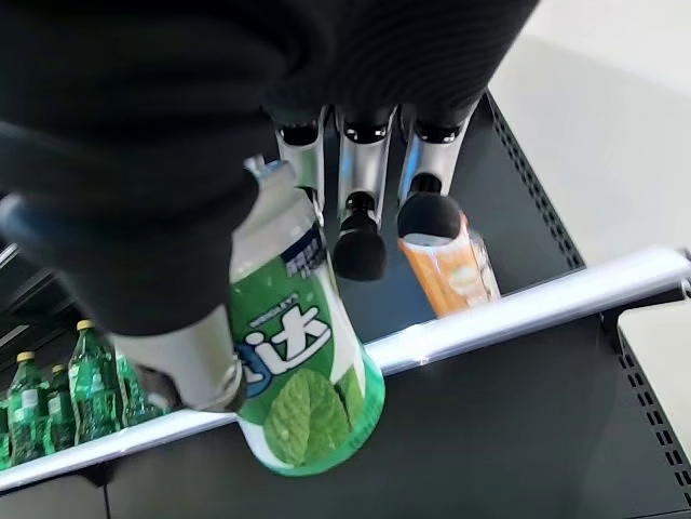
In terms of distance to the camera, between the surface at (272, 454) and the surface at (534, 410) the larger belongs to the surface at (534, 410).
The distance between the lens and the surface at (172, 300) is 0.065 meters.
Seen from the camera, of the surface at (244, 332) and the surface at (457, 399) the further one is the surface at (457, 399).
The straight-line distance between the surface at (534, 410) and the surface at (230, 433) is 0.474 meters.
From the viewpoint of this photo, the surface at (230, 433) is 0.597 meters away.
The distance of the surface at (244, 332) from the surface at (172, 300) is about 0.033 meters.
A straight line from the surface at (457, 399) to the surface at (272, 454) would be 0.407 meters long.
From the viewpoint of this photo, the surface at (267, 460) is 0.111 meters away.
